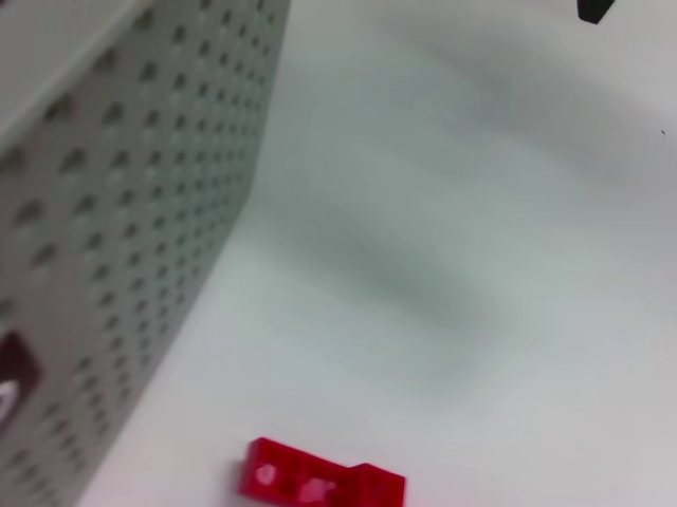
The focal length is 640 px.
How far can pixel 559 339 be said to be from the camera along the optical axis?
24.7 centimetres

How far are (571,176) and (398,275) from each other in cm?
10.5

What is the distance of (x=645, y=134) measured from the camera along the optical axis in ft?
1.050

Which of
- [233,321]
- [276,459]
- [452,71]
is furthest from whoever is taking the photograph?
[452,71]

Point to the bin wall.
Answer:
(107,211)

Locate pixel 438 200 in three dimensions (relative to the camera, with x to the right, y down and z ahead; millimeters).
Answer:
(45, -24, 271)

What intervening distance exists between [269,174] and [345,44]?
91mm

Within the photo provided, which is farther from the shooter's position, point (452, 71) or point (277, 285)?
point (452, 71)

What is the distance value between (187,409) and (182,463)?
17 millimetres

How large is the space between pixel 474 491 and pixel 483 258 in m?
0.092

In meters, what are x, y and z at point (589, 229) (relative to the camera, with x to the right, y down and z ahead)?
(0.111, -0.012, 0.279)

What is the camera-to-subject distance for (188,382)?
0.684 ft

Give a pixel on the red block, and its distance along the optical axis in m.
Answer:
(318, 481), 0.199 m

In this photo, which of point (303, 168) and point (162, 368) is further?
point (303, 168)

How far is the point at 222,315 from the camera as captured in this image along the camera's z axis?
0.223m

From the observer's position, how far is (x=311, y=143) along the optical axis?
0.273m

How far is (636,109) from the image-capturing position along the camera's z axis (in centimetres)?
32.9

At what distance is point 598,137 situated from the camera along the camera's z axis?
1.022 ft

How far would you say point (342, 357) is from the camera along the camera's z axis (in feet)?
0.735
